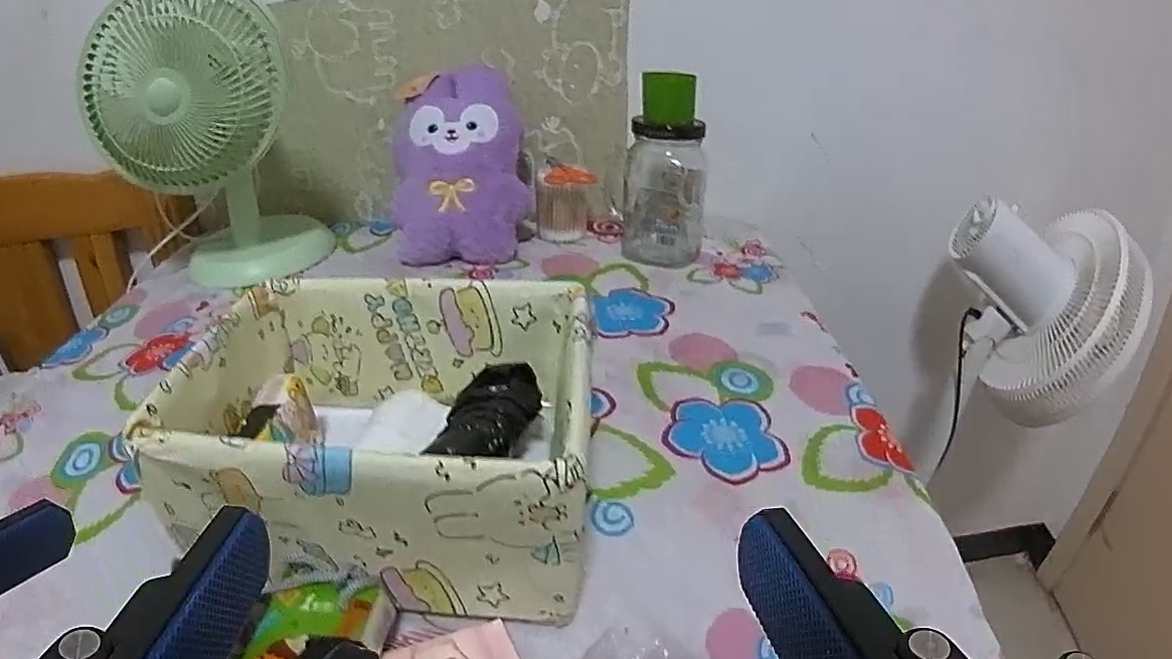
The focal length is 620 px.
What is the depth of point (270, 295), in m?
0.359
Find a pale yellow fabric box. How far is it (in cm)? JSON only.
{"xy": [357, 500], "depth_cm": 22.8}
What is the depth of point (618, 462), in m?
0.356
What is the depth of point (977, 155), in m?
0.621
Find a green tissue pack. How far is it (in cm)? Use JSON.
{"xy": [297, 646], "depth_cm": 22.0}
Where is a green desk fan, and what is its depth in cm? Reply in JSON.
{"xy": [186, 102], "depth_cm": 47.0}
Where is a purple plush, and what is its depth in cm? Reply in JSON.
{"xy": [458, 167], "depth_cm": 59.5}
